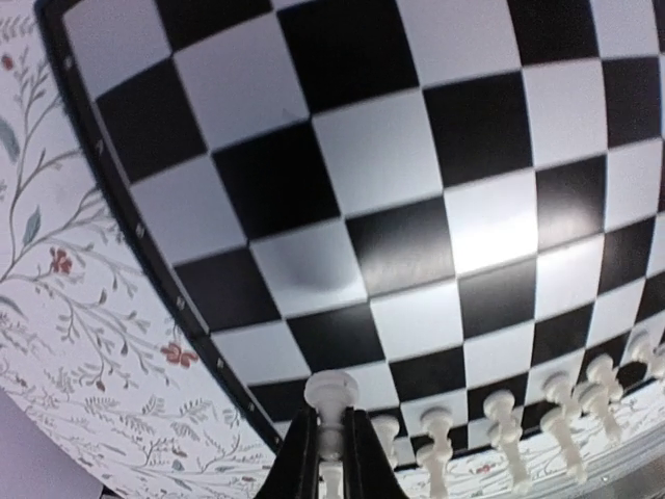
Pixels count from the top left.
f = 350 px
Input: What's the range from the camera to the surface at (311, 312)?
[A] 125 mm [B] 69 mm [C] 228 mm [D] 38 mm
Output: [A]
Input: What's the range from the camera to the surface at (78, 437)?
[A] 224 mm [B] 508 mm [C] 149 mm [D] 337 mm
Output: [A]
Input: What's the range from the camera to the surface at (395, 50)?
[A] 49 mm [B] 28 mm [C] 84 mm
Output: [C]
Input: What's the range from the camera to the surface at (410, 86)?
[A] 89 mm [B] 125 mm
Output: [A]
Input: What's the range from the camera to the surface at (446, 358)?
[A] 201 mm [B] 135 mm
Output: [B]
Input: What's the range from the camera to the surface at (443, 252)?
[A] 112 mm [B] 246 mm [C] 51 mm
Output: [A]
